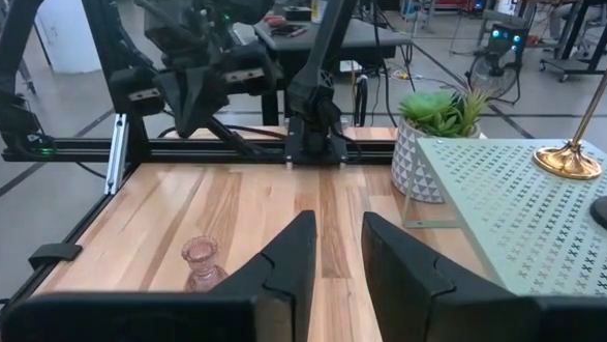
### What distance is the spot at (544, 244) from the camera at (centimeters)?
approximately 28.0 centimeters

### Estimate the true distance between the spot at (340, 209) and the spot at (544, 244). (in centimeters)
approximately 31.3 centimeters

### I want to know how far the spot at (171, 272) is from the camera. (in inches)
approximately 17.7 inches

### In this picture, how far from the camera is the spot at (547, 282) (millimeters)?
approximately 246 millimeters

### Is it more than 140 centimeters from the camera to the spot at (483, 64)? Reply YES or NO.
YES

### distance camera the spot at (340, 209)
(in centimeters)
approximately 55.9 centimeters

